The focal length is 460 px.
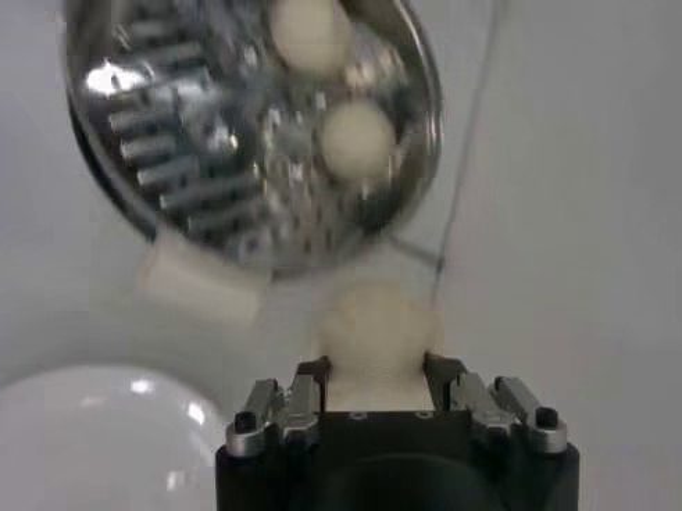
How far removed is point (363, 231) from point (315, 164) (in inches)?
3.14

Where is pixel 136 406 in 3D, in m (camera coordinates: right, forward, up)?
(-0.206, 0.466, -0.153)

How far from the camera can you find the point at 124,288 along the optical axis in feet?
1.59

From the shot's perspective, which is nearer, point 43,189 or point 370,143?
point 370,143

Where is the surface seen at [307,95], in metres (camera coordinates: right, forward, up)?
(-0.031, 0.438, 0.152)

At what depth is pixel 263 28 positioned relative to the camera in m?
0.42

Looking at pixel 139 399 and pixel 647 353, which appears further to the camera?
pixel 139 399

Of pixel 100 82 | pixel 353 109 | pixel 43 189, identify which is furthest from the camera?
pixel 43 189

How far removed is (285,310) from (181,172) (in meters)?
0.23

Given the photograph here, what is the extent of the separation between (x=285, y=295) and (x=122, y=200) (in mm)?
249

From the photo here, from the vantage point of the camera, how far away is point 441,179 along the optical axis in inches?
26.78

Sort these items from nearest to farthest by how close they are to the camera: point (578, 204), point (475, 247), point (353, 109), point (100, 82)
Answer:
point (100, 82) → point (353, 109) → point (578, 204) → point (475, 247)

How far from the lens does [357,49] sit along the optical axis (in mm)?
462

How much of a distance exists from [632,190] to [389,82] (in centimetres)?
27.8

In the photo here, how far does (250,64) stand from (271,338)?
29.9 centimetres

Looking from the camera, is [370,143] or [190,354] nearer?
[370,143]

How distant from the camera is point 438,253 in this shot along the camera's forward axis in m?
0.66

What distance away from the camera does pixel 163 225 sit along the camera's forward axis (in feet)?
1.09

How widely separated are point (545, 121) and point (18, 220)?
2.048ft

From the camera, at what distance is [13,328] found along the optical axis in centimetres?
44.1

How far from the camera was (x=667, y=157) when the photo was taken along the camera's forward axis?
0.45 metres

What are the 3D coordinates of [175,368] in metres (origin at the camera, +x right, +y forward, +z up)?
(-0.178, 0.497, -0.122)

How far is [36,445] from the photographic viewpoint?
1.417 ft
